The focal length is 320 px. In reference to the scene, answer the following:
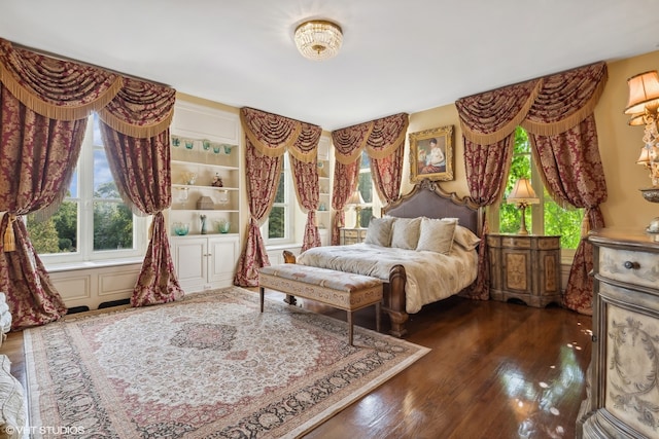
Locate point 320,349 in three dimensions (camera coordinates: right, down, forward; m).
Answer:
(-0.07, 1.06, 2.63)

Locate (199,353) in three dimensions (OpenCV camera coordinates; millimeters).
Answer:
(-1031, 1060, 2562)

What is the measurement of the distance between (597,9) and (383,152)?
3213 millimetres

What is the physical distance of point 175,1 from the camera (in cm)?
251

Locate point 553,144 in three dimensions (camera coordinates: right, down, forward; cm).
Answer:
(264, -89, 382)

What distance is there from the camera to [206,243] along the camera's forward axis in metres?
4.67

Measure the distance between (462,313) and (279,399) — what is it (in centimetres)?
248

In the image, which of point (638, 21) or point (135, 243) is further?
point (135, 243)

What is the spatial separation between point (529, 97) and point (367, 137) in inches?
100.0

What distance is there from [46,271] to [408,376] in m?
3.70

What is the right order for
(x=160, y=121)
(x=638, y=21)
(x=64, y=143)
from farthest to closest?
(x=160, y=121) → (x=64, y=143) → (x=638, y=21)

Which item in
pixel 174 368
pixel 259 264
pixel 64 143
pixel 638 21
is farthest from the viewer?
pixel 259 264

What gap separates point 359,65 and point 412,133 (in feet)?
6.45

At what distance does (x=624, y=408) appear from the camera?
134 cm

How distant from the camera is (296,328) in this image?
3.09 metres

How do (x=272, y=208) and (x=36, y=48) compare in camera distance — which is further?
(x=272, y=208)

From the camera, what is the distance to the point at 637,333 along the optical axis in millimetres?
1301

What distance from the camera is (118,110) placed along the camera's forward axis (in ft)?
12.5

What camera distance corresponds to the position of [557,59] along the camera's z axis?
3463mm

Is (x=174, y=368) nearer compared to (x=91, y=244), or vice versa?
(x=174, y=368)

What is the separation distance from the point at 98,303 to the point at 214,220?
1837 millimetres

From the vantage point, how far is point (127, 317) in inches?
136

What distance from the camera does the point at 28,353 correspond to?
2.53 m
